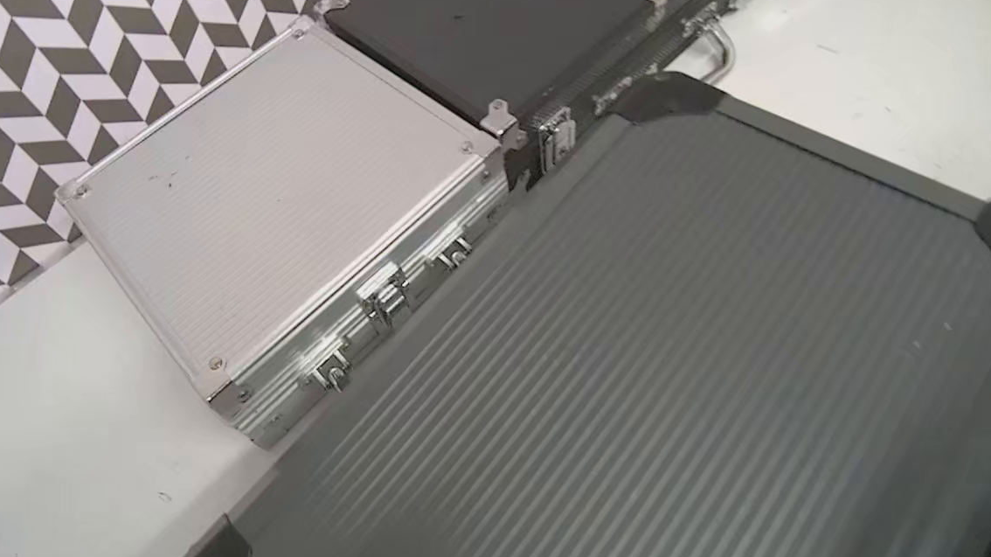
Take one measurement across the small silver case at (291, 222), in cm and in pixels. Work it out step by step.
Physical span ≈ 19.9 cm
Edge pixels: (151, 325), (447, 110)
Span in the image = √((447 − 151)² + (325 − 110)²) = 366 px
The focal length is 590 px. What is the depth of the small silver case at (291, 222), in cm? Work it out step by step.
Distance from the camera = focal length × physical span ÷ span in the image = 590 × 19.9 ÷ 366 = 32.1 cm
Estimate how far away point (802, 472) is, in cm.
20.3
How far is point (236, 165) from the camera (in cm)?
35.8
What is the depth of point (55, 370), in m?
0.37
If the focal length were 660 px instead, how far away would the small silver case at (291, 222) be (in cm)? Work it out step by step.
Distance from the camera = focal length × physical span ÷ span in the image = 660 × 19.9 ÷ 366 = 35.9 cm
